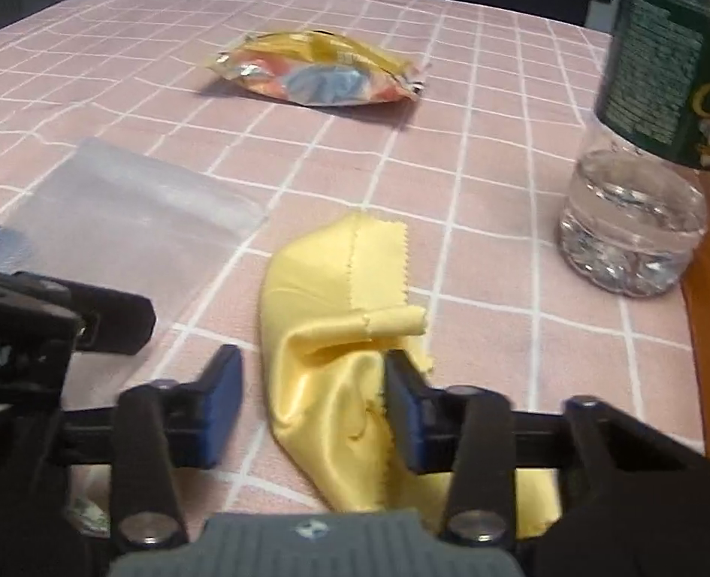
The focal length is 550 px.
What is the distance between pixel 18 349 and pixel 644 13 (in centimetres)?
20.5

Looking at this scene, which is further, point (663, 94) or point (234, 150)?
point (234, 150)

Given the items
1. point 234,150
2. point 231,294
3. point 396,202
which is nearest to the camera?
point 231,294

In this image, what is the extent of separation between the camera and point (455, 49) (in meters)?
0.445

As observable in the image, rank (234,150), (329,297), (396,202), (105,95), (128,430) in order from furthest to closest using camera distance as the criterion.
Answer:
(105,95) > (234,150) > (396,202) > (329,297) > (128,430)

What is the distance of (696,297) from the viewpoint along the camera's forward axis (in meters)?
0.207

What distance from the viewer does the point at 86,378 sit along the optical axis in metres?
0.165

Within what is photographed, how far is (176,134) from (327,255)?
0.530 feet

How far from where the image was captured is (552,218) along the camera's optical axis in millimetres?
258

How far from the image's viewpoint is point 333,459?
0.429 ft

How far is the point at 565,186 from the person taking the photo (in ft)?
0.925

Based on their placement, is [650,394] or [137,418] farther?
[650,394]

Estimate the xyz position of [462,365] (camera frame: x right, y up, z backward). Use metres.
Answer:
(0.036, -0.026, -0.185)

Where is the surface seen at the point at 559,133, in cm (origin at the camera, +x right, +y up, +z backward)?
(13.1, 9.5, -33.3)

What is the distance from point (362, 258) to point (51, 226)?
138 millimetres

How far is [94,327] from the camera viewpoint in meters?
0.143

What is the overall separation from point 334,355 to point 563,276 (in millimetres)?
121

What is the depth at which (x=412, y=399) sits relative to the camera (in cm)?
10.8

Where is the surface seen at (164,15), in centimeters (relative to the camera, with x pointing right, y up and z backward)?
(-18.4, 26.3, -48.0)

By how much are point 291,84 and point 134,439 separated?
0.937ft

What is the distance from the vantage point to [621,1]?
0.170 meters

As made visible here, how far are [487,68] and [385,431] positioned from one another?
360mm

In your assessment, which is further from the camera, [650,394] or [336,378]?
[650,394]
